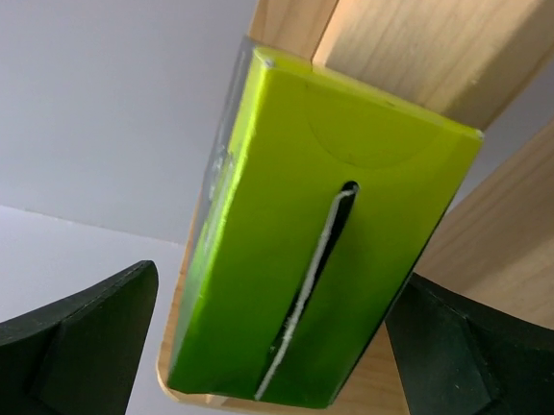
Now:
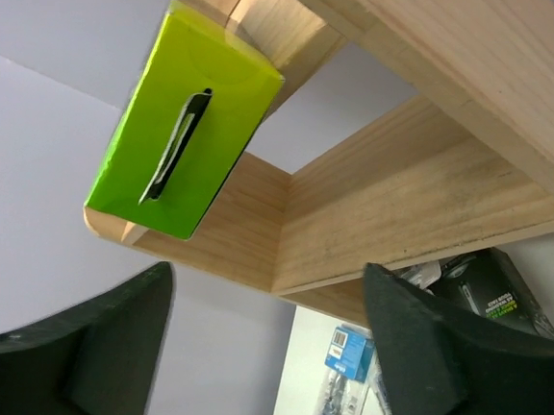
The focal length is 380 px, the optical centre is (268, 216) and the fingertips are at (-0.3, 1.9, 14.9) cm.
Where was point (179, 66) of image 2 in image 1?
[296, 154]
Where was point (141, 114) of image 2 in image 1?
[238, 249]
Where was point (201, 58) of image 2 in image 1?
[332, 129]
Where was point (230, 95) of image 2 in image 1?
[390, 186]
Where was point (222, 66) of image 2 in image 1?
[373, 138]
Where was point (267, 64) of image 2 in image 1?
[440, 116]
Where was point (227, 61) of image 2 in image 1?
[381, 126]
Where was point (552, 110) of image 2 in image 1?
out of view
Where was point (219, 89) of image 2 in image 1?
[370, 180]
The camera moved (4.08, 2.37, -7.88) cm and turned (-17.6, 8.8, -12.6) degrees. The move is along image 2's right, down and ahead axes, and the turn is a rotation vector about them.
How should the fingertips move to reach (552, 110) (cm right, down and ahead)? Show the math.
Same point in image 1: out of view, so can't triangulate
Estimated depth ≈ 21.8 cm
Right of the camera ≈ 16.6 cm
Down from the camera ≈ -6.2 cm
From the fingertips = (right, down, depth) − fingertips = (16.6, -6.2, 21.8) − (-0.3, 1.9, 14.9) = (16.9, -8.1, 6.9) cm
Between the fingers? no
